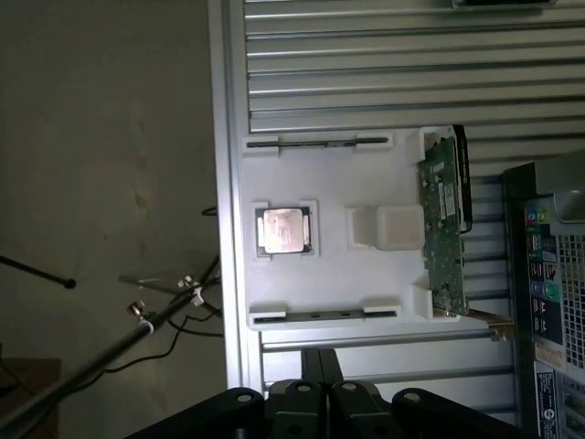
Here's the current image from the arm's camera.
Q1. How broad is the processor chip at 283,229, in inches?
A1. 2.0 in.

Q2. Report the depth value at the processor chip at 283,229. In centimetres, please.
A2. 34.8 cm.

